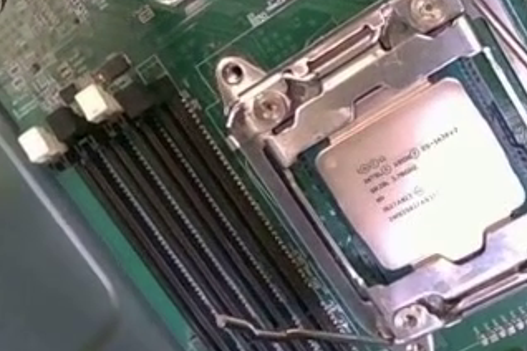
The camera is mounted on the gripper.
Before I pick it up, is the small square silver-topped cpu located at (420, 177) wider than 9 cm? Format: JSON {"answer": false}
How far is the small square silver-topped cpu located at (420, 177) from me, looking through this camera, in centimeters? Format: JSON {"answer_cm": 16.6}
